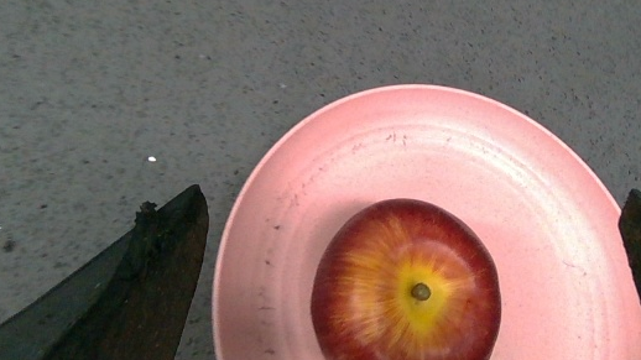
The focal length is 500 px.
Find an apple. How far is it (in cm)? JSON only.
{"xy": [406, 297], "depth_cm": 18.5}
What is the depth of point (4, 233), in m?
0.234
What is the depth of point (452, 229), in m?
0.199
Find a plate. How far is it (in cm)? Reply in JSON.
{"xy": [453, 149], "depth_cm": 29.6}
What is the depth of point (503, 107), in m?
0.294
